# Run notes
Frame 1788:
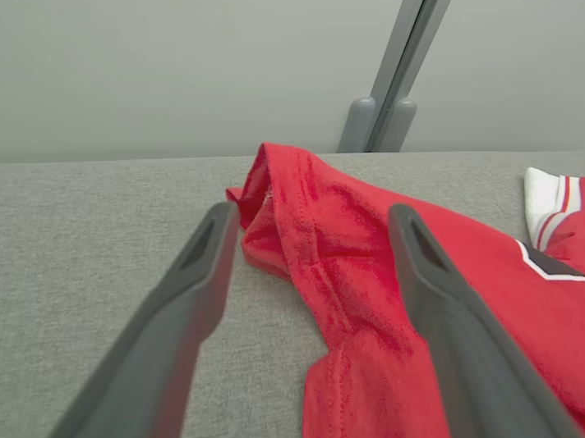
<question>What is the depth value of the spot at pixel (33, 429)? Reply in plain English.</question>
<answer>It's about 17.7 centimetres away.</answer>
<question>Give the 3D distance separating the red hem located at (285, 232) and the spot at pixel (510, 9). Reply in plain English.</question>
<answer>The distance is about 51.7 centimetres.</answer>
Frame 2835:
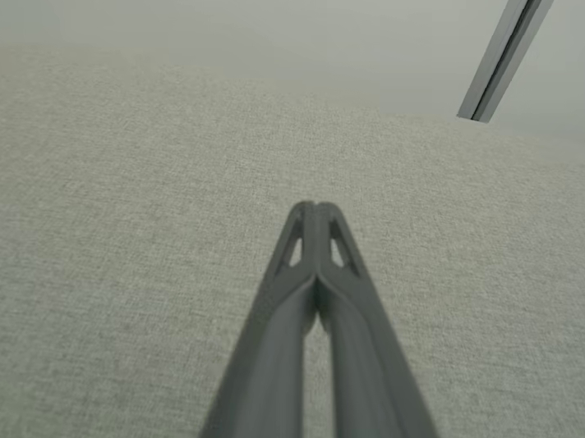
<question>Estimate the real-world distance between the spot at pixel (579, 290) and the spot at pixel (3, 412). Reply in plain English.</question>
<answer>Around 28.8 centimetres, point to point.</answer>
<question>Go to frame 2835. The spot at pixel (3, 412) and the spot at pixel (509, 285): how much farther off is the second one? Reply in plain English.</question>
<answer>The gap is 7.6 centimetres.</answer>
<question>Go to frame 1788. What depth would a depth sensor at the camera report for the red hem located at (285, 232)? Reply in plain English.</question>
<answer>19.1 centimetres or so.</answer>
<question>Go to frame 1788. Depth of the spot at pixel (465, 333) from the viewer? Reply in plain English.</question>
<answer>Maybe 6.9 centimetres.</answer>
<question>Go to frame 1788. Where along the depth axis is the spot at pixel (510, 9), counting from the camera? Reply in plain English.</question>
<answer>Looks like 49.7 centimetres.</answer>
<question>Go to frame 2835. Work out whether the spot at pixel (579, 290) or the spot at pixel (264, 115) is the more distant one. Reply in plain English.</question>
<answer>The spot at pixel (264, 115), it's more distant.</answer>
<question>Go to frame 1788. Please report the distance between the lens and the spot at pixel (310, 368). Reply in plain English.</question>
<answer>Its depth is about 19.8 centimetres.</answer>
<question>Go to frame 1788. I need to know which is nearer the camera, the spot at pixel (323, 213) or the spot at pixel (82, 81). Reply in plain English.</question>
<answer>The spot at pixel (323, 213) sits closer.</answer>
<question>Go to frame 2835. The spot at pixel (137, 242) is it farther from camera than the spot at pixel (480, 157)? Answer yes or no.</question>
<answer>no</answer>
